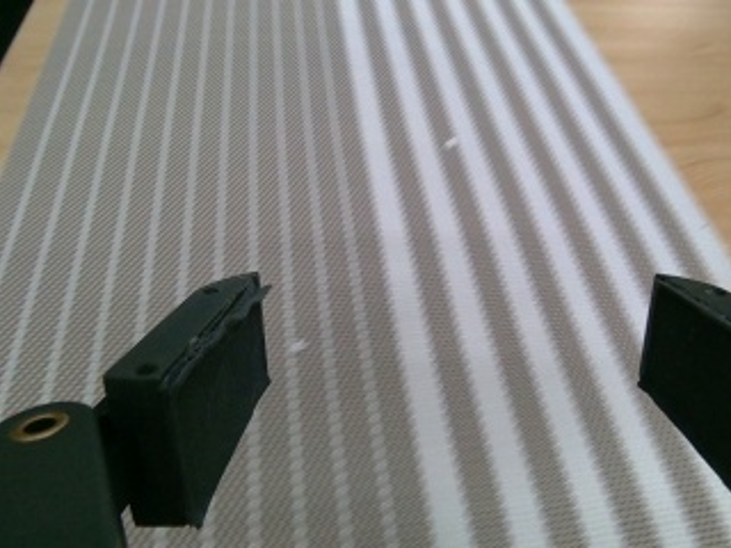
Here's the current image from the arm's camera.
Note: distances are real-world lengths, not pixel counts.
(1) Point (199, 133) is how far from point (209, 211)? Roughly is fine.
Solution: roughly 0.05 metres
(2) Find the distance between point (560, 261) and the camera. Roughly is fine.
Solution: roughly 0.20 metres
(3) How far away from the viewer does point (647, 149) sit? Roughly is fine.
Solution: roughly 0.24 metres
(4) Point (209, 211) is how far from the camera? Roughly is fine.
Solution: roughly 0.21 metres
